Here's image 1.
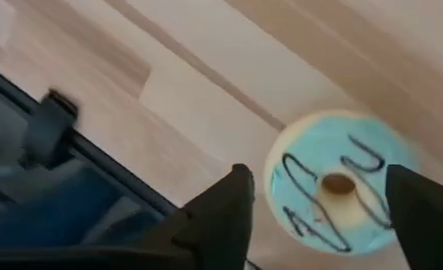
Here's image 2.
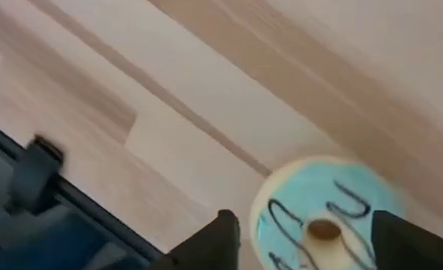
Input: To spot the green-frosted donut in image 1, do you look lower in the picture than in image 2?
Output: no
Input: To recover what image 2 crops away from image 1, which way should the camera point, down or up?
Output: down
